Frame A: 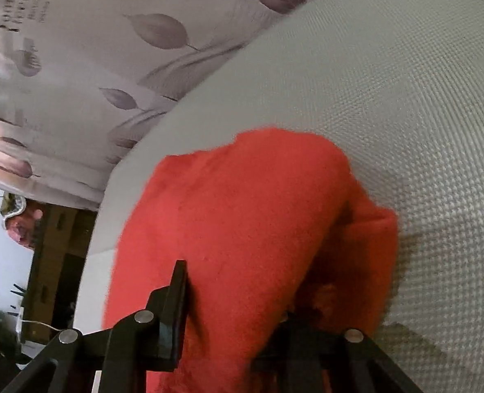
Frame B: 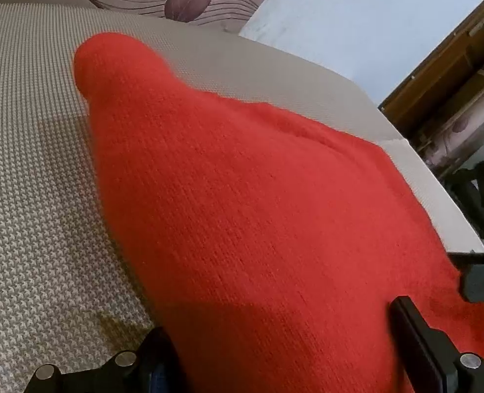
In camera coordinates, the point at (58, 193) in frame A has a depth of ninety-four centimetres.
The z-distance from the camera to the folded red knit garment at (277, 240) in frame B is eight centimetres.
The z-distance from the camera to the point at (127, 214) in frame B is nine centimetres.
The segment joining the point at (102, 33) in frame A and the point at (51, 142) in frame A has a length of forty-eight centimetres.
